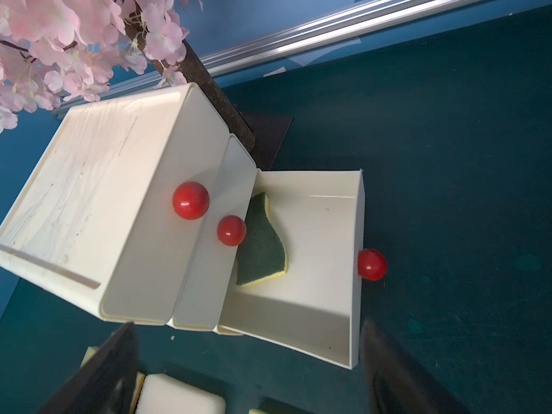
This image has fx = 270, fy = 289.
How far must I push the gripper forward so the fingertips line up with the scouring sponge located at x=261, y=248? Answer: About 8.9 in along the axis.
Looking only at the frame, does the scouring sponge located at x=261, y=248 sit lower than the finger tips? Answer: No.
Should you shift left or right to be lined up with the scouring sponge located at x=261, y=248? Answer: Right.
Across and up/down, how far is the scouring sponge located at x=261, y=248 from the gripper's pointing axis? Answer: You'd move 0.9 in to the right and 5.4 in down.
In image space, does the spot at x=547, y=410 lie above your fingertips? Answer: No.
